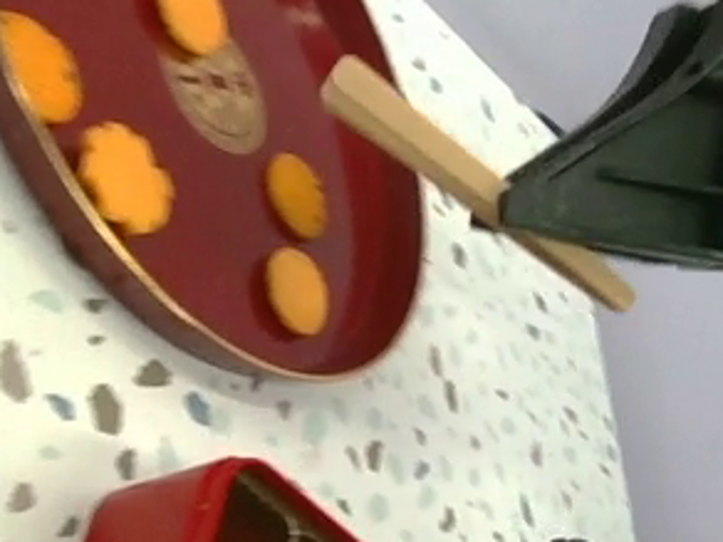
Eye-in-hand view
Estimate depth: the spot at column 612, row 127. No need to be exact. 343 mm
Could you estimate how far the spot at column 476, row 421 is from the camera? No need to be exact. 594 mm
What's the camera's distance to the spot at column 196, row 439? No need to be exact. 375 mm
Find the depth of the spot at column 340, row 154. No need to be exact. 550 mm
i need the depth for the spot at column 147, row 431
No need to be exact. 354 mm
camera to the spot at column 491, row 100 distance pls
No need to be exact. 802 mm
